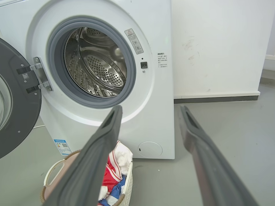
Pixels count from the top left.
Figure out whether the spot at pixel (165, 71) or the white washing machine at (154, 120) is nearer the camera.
the spot at pixel (165, 71)

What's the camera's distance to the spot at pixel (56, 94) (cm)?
approx. 62.0 centimetres

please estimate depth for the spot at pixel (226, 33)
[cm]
approx. 85.3 centimetres

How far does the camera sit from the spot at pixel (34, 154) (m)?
approx. 0.888 metres

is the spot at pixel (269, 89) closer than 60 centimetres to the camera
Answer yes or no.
no

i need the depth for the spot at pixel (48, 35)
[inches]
approx. 20.0 inches

